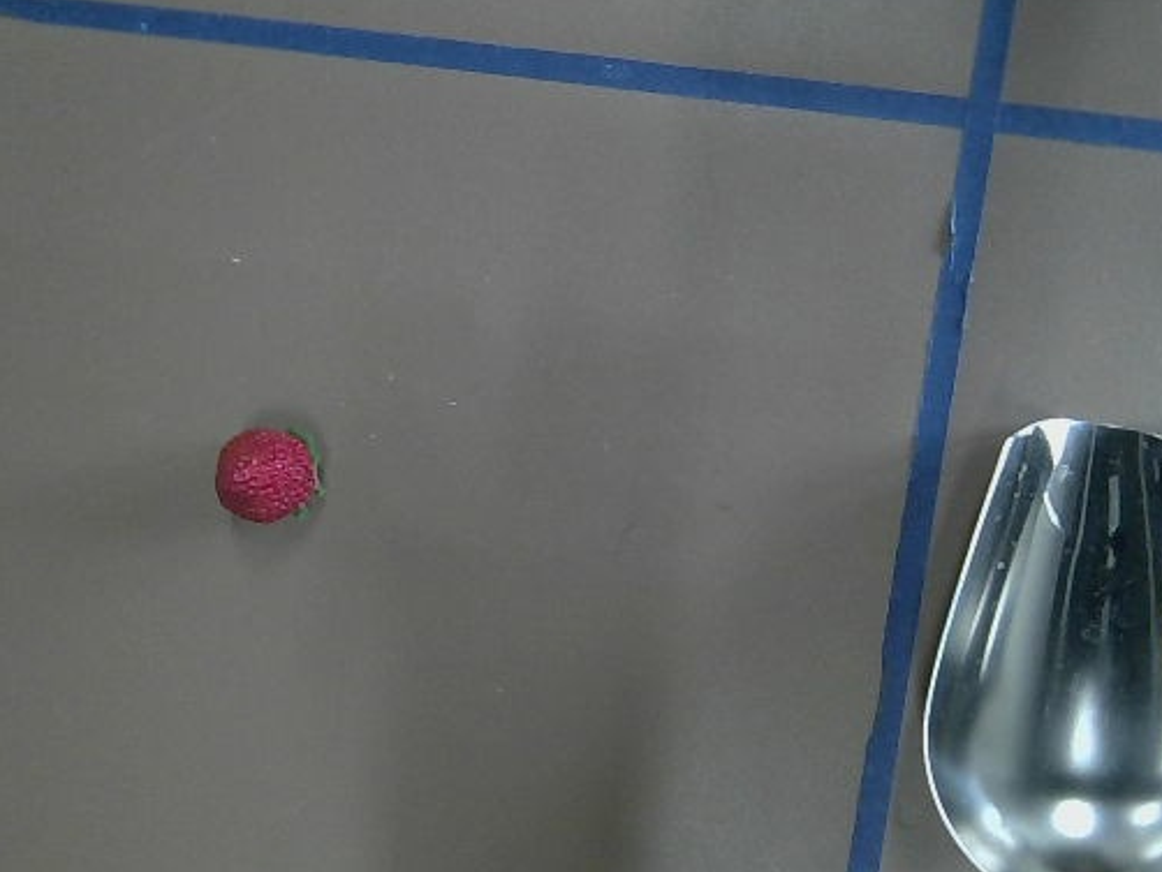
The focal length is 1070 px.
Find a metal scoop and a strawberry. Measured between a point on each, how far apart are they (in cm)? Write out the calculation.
Metal scoop: at (1098, 708), depth ≈ 31.5 cm
Strawberry: at (265, 466), depth ≈ 34.1 cm
Gap in the image plane ≈ 26.4 cm
Depth gap = 34.1 - 31.5 = 2.6 cm
Distance = √(gap in the image plane² + depth gap²) = √(26.4² + 2.6²) = 26.5 cm
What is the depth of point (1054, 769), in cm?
31.5
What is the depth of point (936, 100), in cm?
34.5
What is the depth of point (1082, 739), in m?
0.315
